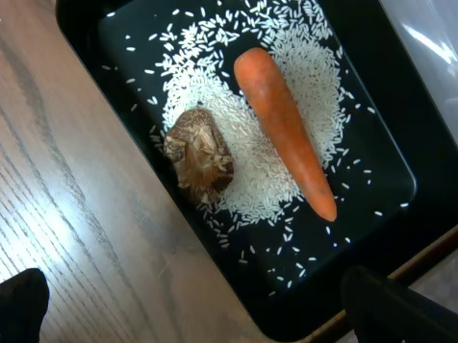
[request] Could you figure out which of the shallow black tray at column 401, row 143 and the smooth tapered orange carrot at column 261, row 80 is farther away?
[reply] the shallow black tray
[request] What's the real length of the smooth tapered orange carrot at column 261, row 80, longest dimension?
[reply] 0.14 metres
